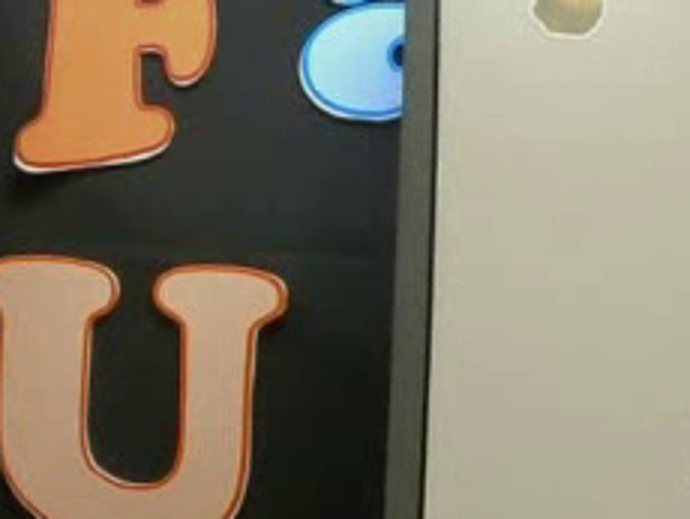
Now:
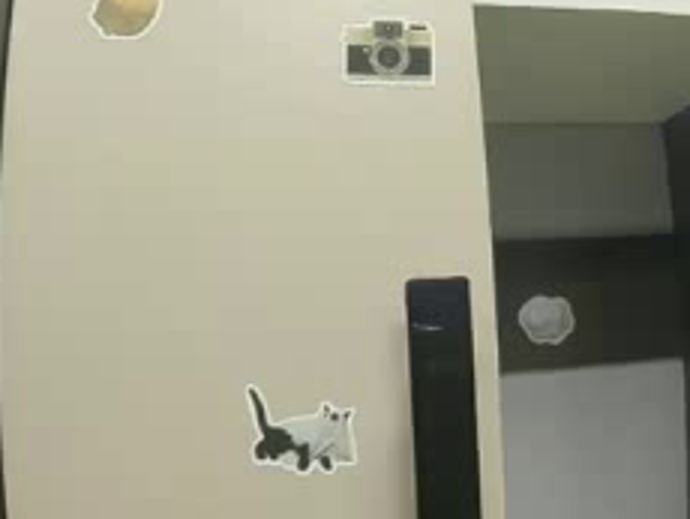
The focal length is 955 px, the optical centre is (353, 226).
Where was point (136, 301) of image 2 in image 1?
[570, 313]
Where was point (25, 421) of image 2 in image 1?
[449, 432]
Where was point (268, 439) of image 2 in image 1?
out of view
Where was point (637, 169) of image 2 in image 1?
out of view
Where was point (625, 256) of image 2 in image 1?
out of view
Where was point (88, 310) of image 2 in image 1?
[519, 320]
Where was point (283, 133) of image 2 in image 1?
out of view
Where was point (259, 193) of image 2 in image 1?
out of view
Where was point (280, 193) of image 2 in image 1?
out of view
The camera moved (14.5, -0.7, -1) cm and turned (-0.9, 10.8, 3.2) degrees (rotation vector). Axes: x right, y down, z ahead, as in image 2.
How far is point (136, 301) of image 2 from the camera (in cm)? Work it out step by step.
Match in image 1: (570, 313)
Lens distortion: too large to triangulate
Depth ≈ 52.7 cm
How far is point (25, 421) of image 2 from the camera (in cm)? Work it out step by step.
Match in image 1: (449, 432)
Lens distortion: too large to triangulate
Depth ≈ 50.8 cm
